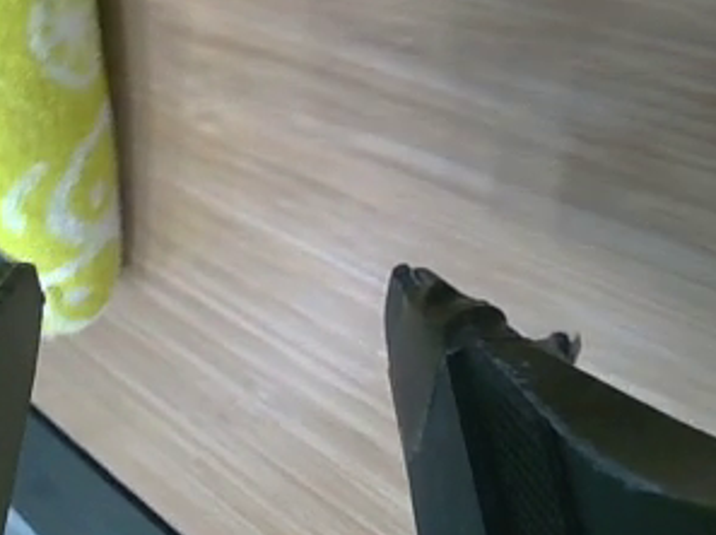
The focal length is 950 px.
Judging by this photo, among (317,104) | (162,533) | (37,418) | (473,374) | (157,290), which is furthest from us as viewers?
(37,418)

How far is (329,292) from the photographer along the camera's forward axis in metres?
0.209

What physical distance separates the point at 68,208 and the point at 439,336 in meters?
0.134

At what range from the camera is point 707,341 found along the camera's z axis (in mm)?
150

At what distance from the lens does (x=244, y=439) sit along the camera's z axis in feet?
0.897

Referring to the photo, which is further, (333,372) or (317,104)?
(333,372)

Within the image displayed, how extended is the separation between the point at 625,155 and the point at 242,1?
80 mm

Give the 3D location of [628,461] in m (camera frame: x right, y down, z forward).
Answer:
(0.021, 0.015, 0.082)

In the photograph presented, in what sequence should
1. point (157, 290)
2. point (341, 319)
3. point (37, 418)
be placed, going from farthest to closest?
1. point (37, 418)
2. point (157, 290)
3. point (341, 319)

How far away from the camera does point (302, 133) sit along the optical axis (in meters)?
0.189

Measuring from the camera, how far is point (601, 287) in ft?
0.518

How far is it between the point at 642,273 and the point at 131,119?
0.133 metres

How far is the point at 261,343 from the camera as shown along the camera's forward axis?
240 mm

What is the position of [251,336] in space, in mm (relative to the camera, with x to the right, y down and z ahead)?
(-28, 17, 243)

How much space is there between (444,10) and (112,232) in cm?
13.1

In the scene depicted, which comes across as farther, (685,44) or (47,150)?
(47,150)

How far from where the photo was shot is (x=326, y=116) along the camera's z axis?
0.595ft

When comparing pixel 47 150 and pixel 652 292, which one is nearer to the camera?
pixel 652 292

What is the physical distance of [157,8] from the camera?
0.200 metres

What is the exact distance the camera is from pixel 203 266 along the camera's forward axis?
24.2cm

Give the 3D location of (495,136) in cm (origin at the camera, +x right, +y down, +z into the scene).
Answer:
(2.2, -2.2, 15.6)

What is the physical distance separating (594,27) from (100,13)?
0.128 metres
